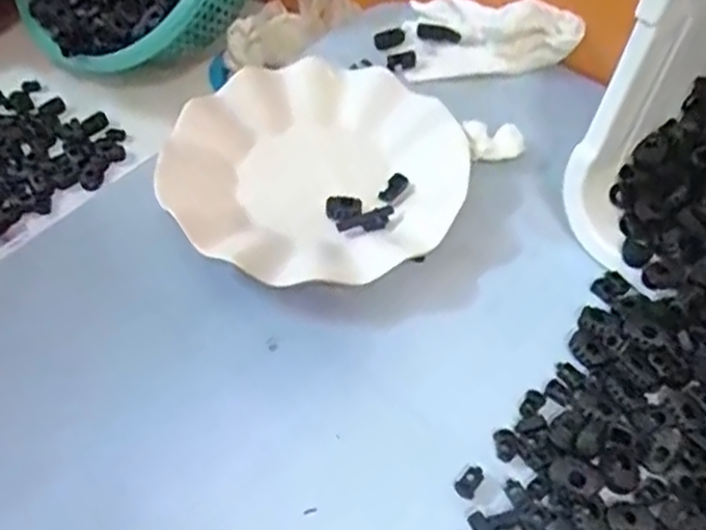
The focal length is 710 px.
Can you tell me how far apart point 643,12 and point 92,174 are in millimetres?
426

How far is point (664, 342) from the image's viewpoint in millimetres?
374

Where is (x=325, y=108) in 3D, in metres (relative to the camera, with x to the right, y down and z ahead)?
(-0.019, -0.106, 0.484)

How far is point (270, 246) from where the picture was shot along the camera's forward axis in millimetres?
418

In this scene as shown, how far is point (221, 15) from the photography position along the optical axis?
57.9 cm

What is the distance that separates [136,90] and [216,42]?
0.086 meters

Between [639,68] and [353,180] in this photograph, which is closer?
[639,68]

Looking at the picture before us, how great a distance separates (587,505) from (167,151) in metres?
0.304

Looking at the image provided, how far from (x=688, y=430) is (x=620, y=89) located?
17.5 centimetres

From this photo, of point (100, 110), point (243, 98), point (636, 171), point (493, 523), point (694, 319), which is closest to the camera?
point (493, 523)

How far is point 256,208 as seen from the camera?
0.453 m

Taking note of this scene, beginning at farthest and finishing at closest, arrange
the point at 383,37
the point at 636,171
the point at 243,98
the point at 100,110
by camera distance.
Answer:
the point at 100,110
the point at 383,37
the point at 243,98
the point at 636,171

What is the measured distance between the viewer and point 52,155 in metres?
0.582

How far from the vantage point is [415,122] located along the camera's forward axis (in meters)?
0.473

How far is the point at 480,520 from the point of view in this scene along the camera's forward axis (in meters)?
0.327

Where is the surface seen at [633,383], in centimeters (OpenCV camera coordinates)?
(14.5, 6.1, 36.6)

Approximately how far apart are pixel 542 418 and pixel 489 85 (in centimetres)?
24.5

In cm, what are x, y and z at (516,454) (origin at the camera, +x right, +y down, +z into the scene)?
(8.0, 9.2, 34.7)

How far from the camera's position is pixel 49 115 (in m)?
0.624

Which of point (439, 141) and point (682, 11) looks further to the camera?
point (439, 141)

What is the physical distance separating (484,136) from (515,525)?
9.49 inches

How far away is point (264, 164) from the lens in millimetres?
464

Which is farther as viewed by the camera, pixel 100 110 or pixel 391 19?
pixel 100 110
